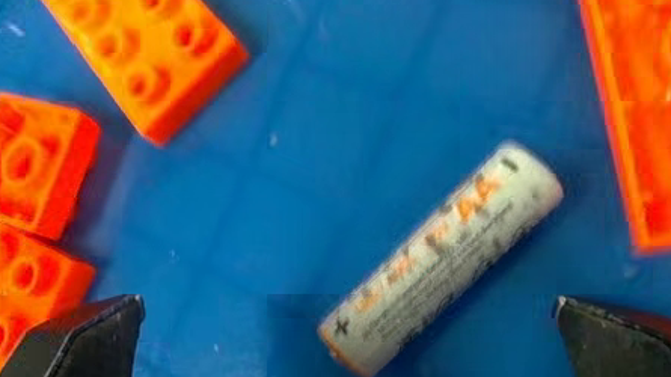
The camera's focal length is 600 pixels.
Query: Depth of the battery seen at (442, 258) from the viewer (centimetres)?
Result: approximately 10.8 cm
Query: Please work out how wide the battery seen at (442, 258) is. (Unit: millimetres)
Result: approximately 14 mm
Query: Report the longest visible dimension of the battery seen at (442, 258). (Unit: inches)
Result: approximately 2.0 in
